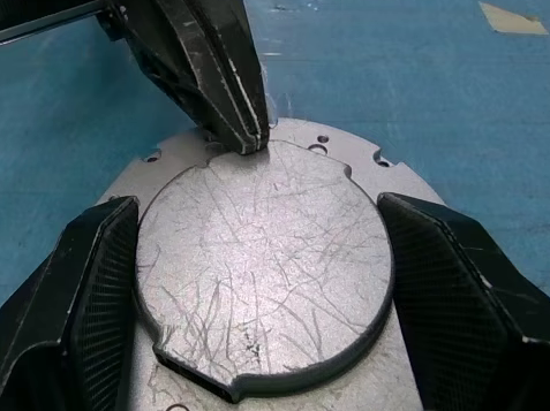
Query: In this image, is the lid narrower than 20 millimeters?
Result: no
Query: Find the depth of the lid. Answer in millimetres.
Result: 90 millimeters
